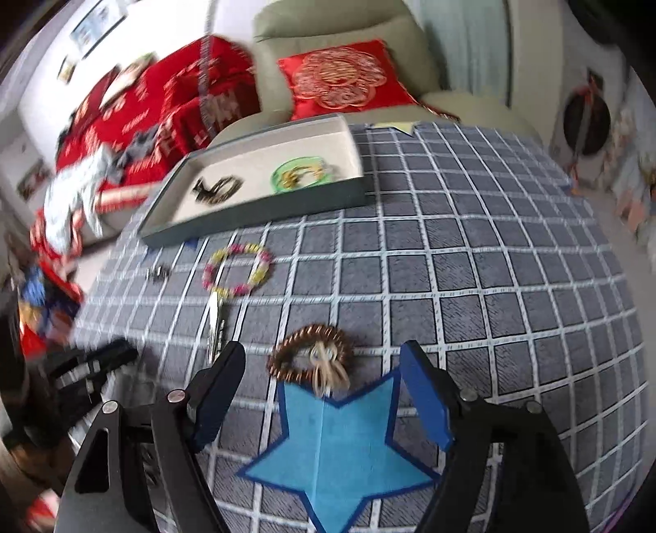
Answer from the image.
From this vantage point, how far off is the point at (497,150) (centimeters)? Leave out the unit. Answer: 27.9
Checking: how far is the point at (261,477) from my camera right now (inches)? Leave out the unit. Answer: 5.0
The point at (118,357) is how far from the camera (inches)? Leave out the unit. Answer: 6.5
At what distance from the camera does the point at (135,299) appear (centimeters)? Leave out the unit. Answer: 24.8
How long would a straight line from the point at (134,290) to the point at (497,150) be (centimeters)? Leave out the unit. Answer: 55.2
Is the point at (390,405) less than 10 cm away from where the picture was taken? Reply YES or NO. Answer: NO
